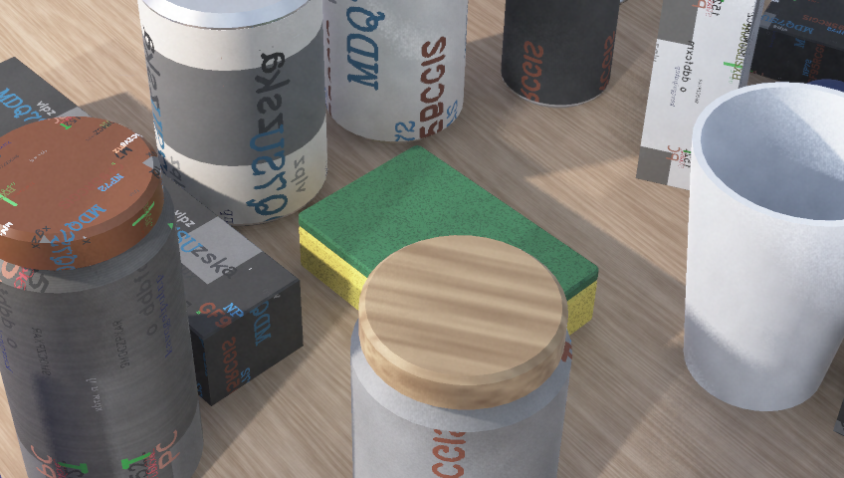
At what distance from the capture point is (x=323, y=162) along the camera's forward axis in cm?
64.5

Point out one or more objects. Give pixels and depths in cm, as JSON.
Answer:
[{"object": "jar", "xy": [94, 306], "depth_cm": 44.6}]

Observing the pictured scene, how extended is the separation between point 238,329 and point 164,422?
0.06m

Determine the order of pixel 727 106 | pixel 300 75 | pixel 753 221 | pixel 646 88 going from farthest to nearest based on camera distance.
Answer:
pixel 646 88 → pixel 300 75 → pixel 727 106 → pixel 753 221

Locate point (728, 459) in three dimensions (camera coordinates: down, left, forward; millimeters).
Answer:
(82, -114, 548)

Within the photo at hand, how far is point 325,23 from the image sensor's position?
2.146 ft

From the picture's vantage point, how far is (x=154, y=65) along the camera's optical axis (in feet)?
1.95

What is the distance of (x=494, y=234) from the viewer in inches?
23.35

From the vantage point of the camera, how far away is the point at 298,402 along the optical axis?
0.56m

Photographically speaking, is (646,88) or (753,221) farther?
(646,88)

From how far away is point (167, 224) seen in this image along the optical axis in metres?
0.46

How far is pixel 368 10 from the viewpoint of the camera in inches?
24.66

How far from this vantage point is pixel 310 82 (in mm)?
603

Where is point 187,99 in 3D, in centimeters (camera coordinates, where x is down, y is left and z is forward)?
(-5.6, 9.4, 59.0)

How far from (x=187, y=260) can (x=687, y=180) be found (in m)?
0.23

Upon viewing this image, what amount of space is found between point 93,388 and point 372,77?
231 millimetres

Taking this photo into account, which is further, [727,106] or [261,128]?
[261,128]

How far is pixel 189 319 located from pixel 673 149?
0.764ft
